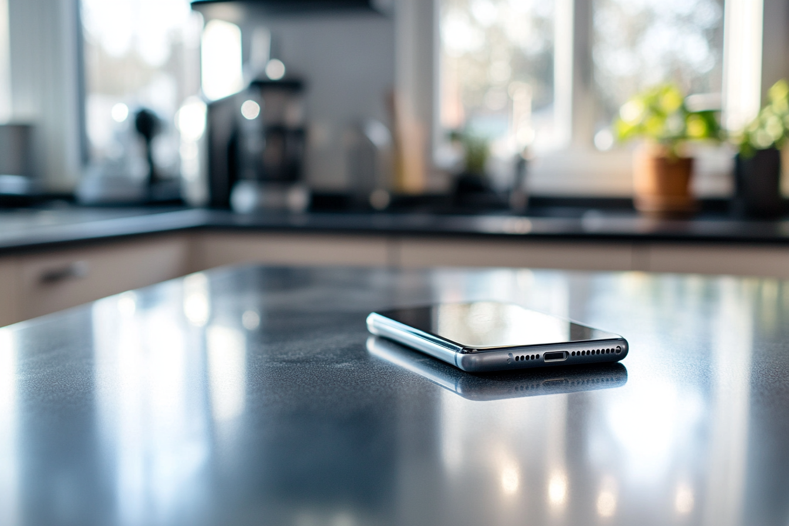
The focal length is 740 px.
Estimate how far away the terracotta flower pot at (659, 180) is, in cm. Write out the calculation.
Edge pixels: (660, 144), (660, 217)
Real span across the view ≈ 22.5 cm
Apparent span = 217 − 144 = 73 px
Depth = focal length × real span / apparent span = 740 × 22.5 / 73 = 228.1 cm
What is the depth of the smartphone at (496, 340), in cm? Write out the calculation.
Edge pixels: (378, 335), (622, 337)
Real span across the view ≈ 20.8 cm
Apparent span = √((622 − 378)² + (337 − 335)²) = 244 px
Depth = focal length × real span / apparent span = 740 × 20.8 / 244 = 63.1 cm
